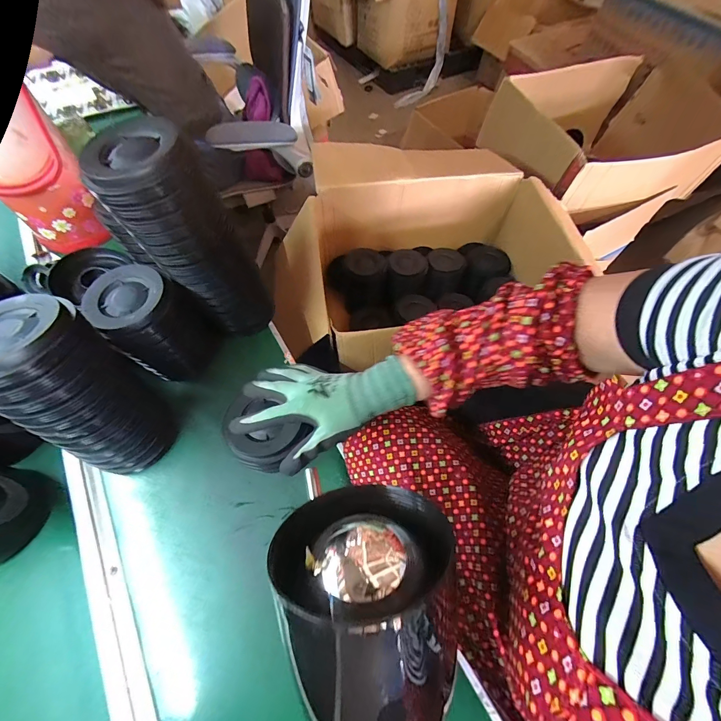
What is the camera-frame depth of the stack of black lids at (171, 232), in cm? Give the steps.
Edges: (98, 132), (269, 323)
True size across the line of sight ~ 38.4 cm
Size in pixels = sqrt((269 - 98)**2 + (323 - 132)**2) = 256 px
Focal length ~ 330 px
Distance from the camera = focal length * true size / size in pixels = 330 * 38.4 / 256 = 49.5 cm
